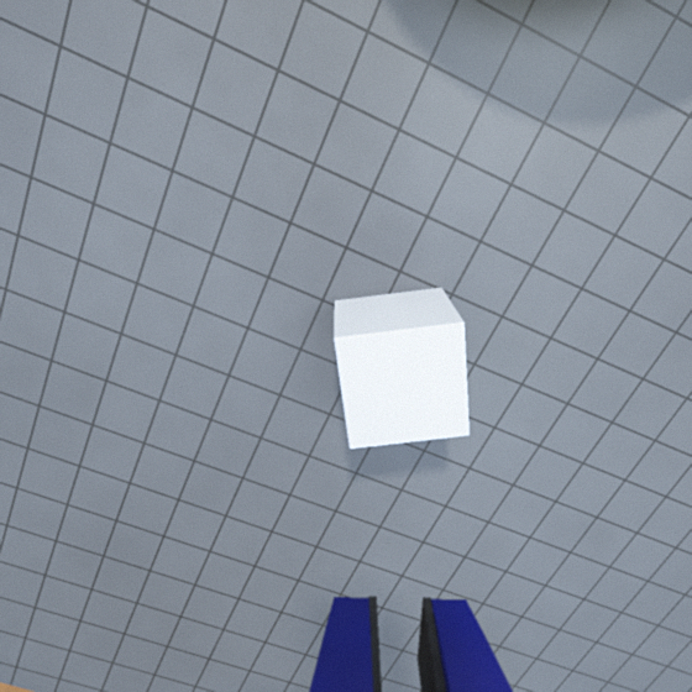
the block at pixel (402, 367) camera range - 7.3 in
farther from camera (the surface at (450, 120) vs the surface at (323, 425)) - The surface at (323, 425)
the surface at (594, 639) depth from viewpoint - 11.6 in
